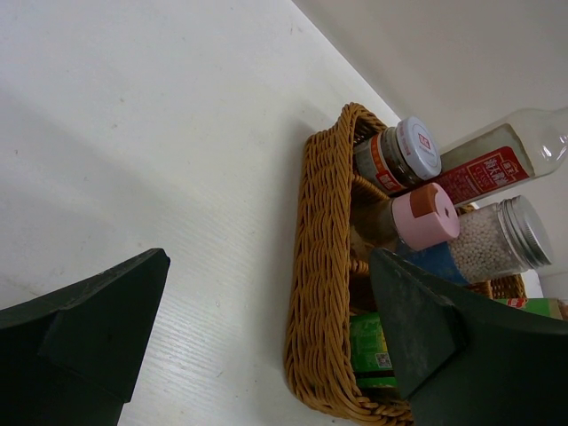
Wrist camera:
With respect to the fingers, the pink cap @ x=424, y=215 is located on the right.
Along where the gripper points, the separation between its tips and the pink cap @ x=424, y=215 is 83 mm.
